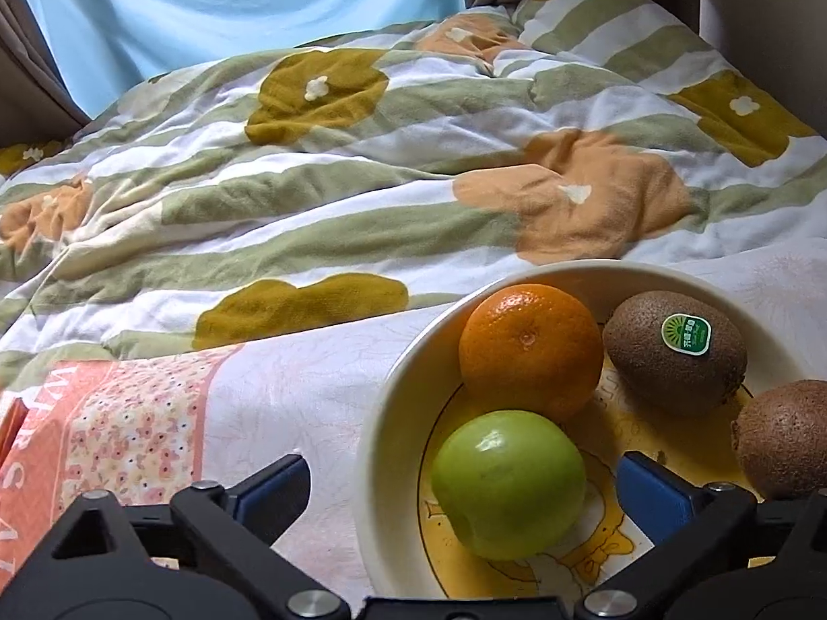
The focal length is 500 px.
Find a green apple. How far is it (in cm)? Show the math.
Position in the image: (509, 478)
Opposite edges: (448, 516), (577, 448)
Size in the image = sqrt((577 - 448)^2 + (516 - 448)^2) = 146 px
Physical size ≈ 5.0 cm
Distance = focal length * physical size / size in the image = 500 * 5.0 / 146 = 17.1 cm
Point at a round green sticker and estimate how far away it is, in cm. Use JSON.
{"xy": [685, 332], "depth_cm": 19.1}
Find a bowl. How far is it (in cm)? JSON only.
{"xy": [411, 554], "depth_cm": 17.8}
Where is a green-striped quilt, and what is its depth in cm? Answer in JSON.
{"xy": [397, 168], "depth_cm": 64.1}
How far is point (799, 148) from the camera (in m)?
0.548
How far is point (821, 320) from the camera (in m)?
0.239
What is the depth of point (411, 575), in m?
0.169
